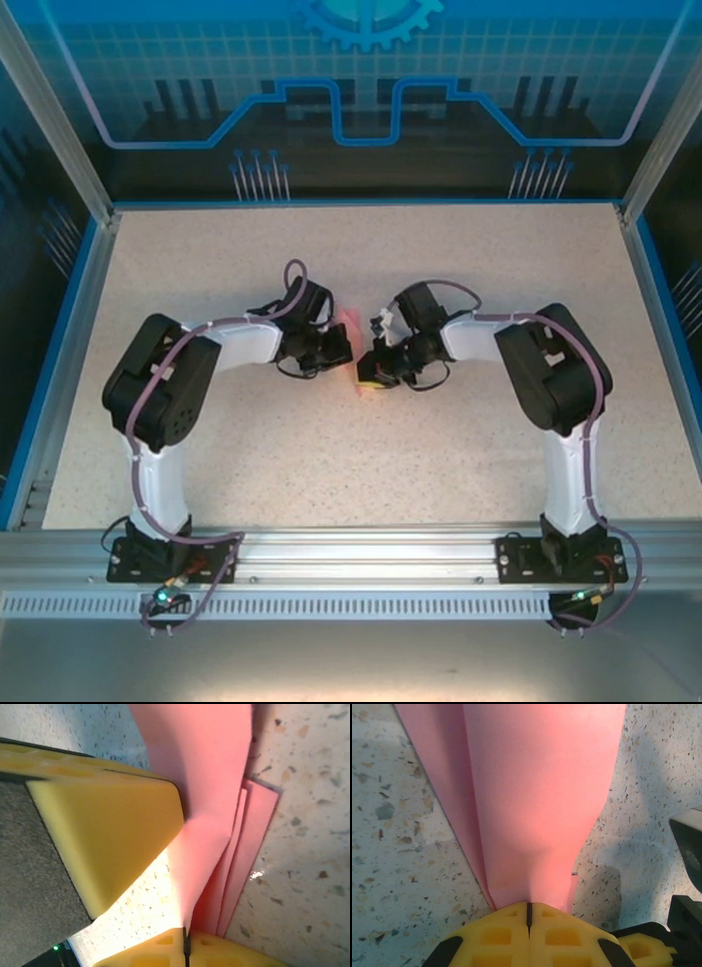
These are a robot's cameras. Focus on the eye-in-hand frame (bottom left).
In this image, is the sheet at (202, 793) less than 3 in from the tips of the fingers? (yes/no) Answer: Yes
